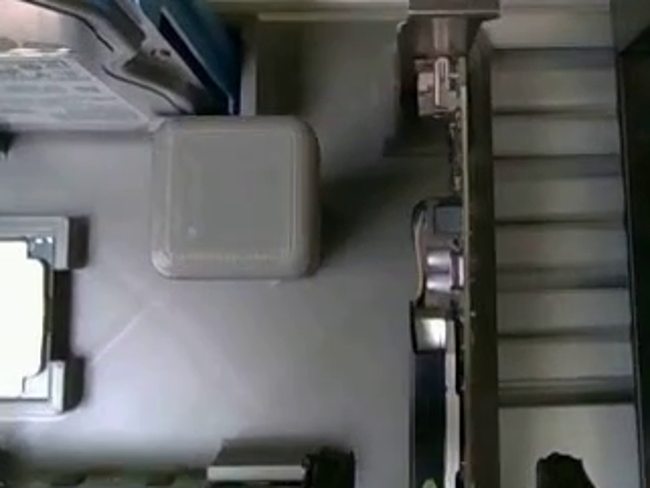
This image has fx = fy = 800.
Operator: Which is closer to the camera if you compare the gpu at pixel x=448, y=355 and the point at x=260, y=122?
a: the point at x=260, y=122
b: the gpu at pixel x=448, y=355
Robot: a
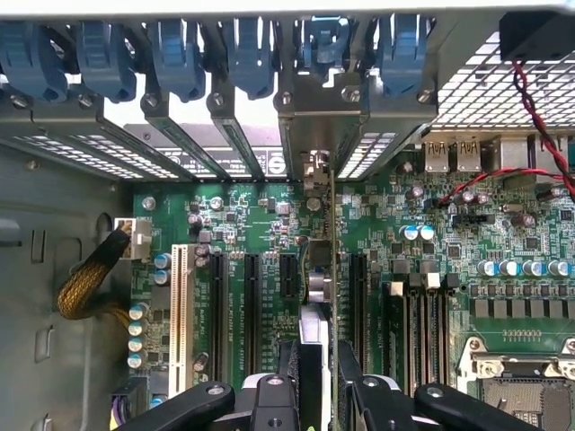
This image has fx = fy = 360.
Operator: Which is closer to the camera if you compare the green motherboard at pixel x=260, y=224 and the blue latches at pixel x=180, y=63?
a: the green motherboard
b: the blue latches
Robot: b
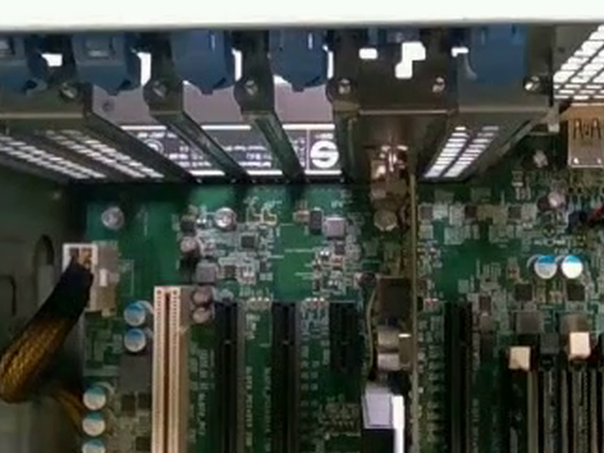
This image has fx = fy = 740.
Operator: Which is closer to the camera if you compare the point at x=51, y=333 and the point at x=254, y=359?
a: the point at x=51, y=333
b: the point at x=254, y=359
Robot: a
